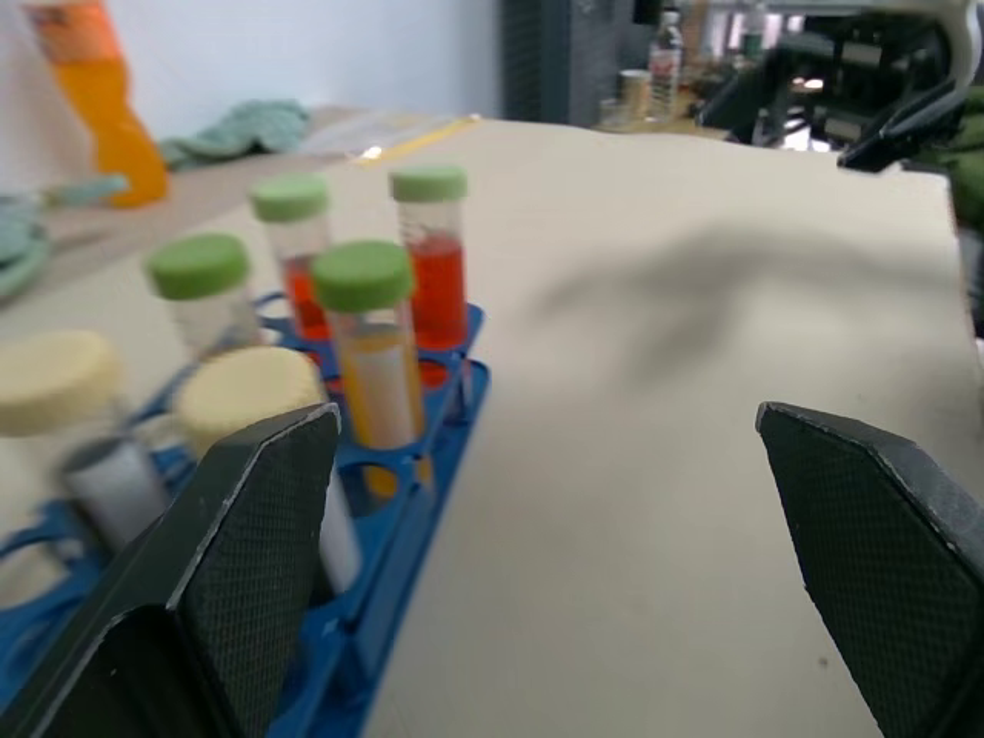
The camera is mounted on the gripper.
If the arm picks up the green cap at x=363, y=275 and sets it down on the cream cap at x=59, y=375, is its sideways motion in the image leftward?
Yes.
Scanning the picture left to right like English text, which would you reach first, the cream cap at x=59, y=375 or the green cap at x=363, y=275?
The cream cap.
